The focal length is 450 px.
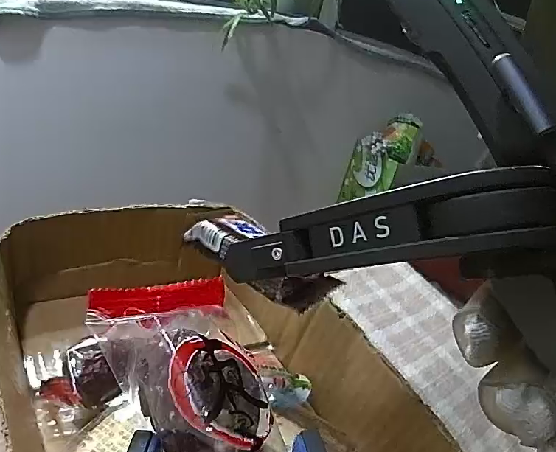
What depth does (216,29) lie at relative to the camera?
0.61 meters

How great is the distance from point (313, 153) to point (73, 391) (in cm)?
70.5

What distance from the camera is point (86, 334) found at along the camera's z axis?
0.25 metres

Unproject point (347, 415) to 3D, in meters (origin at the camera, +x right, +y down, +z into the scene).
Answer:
(0.039, 0.100, 0.227)

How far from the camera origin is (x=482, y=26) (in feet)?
0.36

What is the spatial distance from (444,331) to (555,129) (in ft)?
0.98

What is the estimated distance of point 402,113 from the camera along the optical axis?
35.58 inches

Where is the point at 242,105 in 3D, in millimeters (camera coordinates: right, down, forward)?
(-51, -192, 701)

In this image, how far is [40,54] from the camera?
1.601 feet

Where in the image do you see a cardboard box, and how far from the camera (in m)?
[383,375], 0.212 m

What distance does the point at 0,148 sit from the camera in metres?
0.51

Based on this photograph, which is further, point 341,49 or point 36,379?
point 341,49

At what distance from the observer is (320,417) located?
24.1 cm

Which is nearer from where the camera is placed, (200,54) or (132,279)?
(132,279)

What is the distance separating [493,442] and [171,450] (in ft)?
0.85

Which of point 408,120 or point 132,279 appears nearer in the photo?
point 132,279

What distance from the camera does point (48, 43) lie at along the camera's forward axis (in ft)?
1.60

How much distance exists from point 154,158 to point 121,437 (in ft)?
1.77
